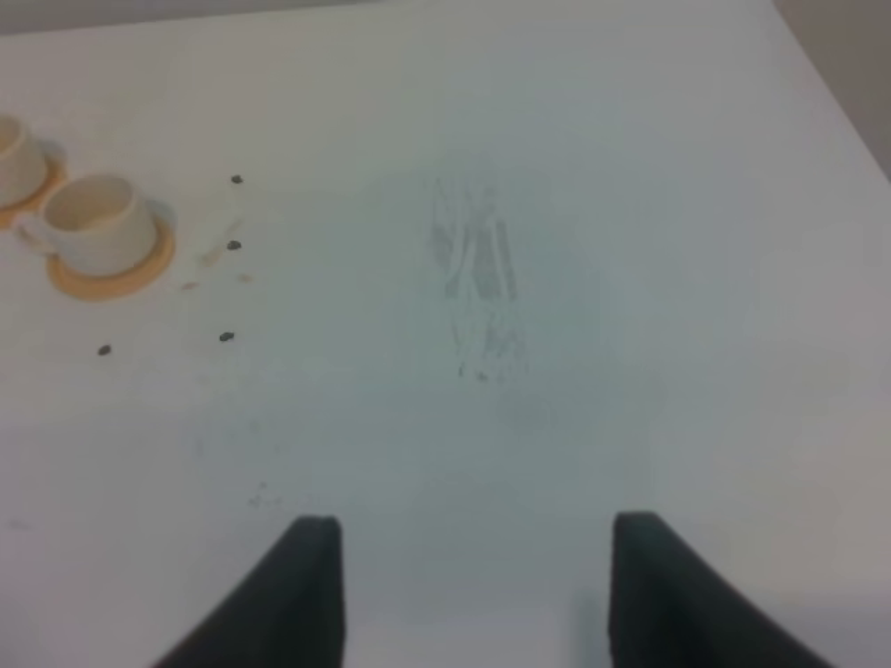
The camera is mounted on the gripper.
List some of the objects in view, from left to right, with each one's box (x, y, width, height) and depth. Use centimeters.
white cup: [0, 114, 47, 95]; 52.7 cm
round wooden coaster: [0, 156, 67, 74]; 56.5 cm
white cup: [13, 175, 144, 102]; 46.6 cm
round wooden coaster: [46, 216, 129, 86]; 49.3 cm

